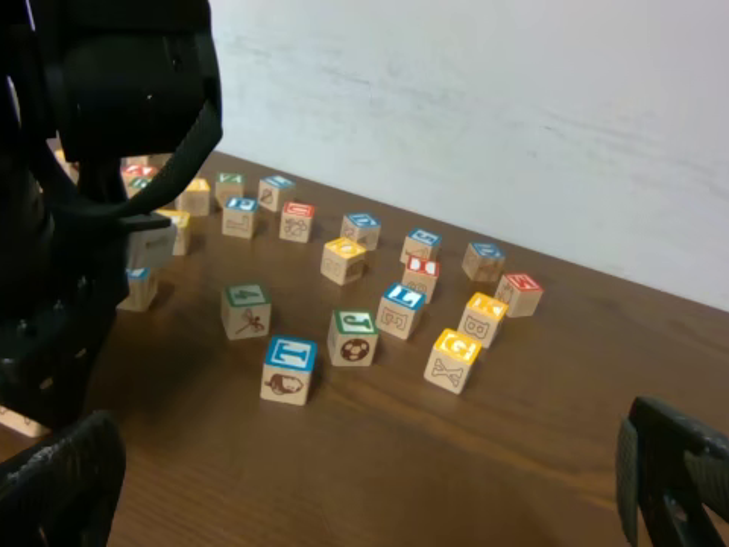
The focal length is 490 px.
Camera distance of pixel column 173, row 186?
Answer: 17.7 cm.
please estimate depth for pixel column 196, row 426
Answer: 29.6 cm.
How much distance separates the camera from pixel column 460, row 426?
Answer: 33.9 cm.
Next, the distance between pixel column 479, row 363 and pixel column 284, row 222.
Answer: 23.9 cm.
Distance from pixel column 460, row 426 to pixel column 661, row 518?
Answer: 26.4 cm.
